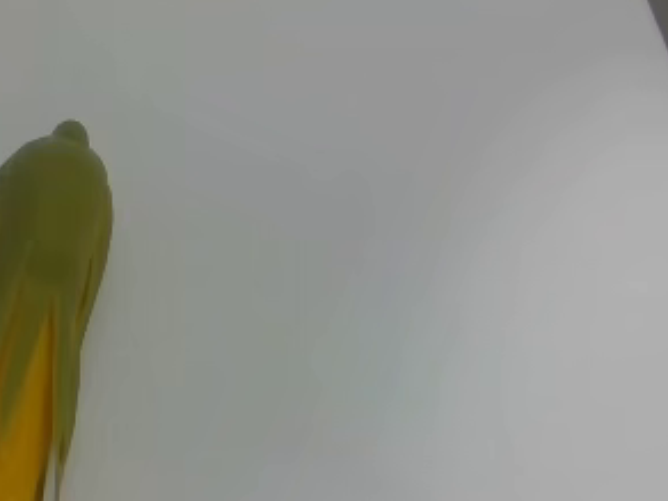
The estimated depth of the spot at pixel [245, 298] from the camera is 50.6 cm.
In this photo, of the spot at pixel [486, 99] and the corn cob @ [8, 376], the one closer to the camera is the corn cob @ [8, 376].
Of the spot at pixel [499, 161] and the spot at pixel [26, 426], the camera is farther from the spot at pixel [499, 161].
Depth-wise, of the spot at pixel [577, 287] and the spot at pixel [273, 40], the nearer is the spot at pixel [577, 287].
